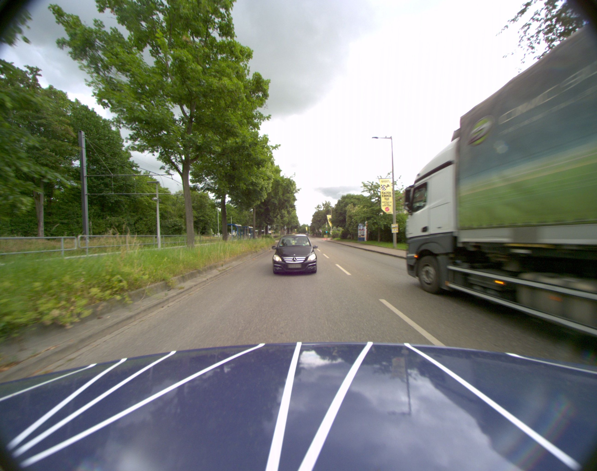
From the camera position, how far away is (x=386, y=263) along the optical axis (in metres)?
12.1

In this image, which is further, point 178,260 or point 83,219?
point 83,219

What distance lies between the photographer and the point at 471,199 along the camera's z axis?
13.3 feet

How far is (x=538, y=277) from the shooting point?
3498 millimetres

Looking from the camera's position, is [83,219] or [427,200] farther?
[83,219]

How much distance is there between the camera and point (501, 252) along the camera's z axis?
11.4ft

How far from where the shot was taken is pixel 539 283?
348 cm

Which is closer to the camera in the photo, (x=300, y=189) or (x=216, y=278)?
(x=216, y=278)

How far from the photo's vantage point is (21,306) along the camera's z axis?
9.03ft

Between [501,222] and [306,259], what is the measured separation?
5.85m

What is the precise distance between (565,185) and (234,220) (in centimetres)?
6821

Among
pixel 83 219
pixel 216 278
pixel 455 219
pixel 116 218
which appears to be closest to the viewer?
pixel 455 219

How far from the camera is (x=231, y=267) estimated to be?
34.1ft

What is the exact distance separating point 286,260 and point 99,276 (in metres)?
5.13

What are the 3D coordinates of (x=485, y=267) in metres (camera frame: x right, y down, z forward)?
(3.34, 0.53, 3.77)

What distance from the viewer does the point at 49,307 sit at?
10.3 ft

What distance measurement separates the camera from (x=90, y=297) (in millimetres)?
3855

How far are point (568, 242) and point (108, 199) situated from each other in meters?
30.7

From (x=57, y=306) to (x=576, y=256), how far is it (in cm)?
727

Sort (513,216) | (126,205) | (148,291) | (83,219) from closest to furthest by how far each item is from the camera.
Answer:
(513,216) → (148,291) → (83,219) → (126,205)

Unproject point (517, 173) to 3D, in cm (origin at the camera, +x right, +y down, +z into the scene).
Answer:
(321, -95, 308)

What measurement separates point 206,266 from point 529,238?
881cm

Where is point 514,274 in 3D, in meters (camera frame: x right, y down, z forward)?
(3.78, 0.65, 3.69)
